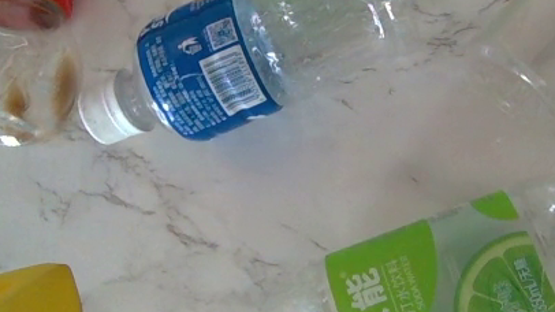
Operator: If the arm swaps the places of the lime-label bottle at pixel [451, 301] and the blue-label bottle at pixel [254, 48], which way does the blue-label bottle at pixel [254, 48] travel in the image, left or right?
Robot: right
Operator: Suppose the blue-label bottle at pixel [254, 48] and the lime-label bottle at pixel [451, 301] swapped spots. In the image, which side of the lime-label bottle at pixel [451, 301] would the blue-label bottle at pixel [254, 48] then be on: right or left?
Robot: right
